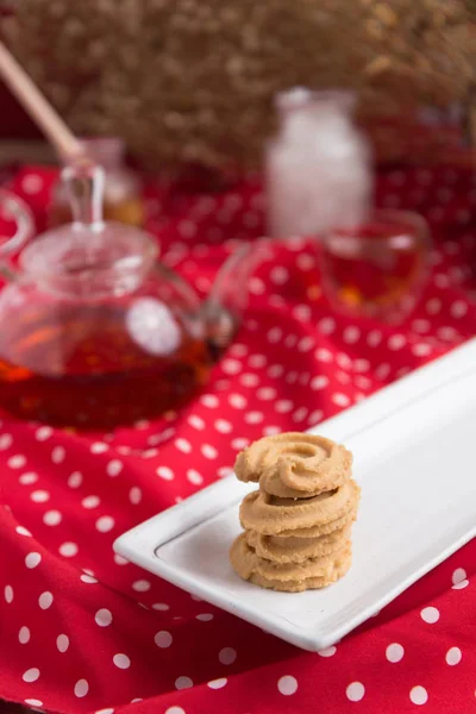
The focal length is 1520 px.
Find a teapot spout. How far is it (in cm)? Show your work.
Position in the image: (230, 295)
Edge pixels: (212, 348), (249, 243)
Apparent span = √((249 − 212)² + (348 − 243)²) = 111 px
Physical span ≈ 5.9 cm
Distance = focal length × physical span / apparent span = 1520 × 5.9 / 111 = 80.8 cm
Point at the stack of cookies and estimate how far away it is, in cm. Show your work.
Position in the image: (295, 513)
Edge pixels: (287, 590), (304, 434)
Apparent span = √((304 − 287)² + (590 − 434)²) = 157 px
Physical span ≈ 6.0 cm
Distance = focal length × physical span / apparent span = 1520 × 6.0 / 157 = 58.1 cm
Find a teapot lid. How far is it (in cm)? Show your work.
Position in the image: (87, 235)
Edge pixels: (22, 254), (143, 231)
Apparent span = √((143 − 22)² + (254 − 231)²) = 123 px
Physical span ≈ 6.0 cm
Distance = focal length × physical span / apparent span = 1520 × 6.0 / 123 = 74.1 cm
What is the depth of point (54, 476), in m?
0.707
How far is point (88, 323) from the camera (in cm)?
74.1
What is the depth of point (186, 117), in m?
0.987
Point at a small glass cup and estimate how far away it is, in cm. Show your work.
Position in the image: (377, 265)
Edge pixels: (331, 304), (426, 224)
Apparent span = √((426 − 331)² + (304 − 224)²) = 124 px
Physical span ≈ 7.0 cm
Distance = focal length × physical span / apparent span = 1520 × 7.0 / 124 = 85.8 cm
